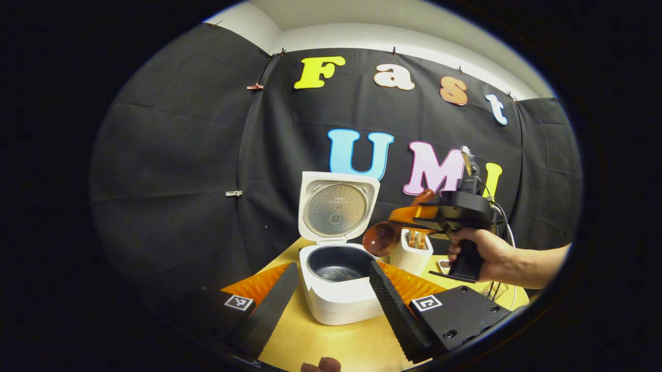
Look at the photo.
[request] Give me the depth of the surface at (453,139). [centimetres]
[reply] 67.9 cm.
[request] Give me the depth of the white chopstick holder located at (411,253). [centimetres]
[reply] 47.1 cm.
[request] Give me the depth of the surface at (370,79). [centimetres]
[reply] 70.8 cm.
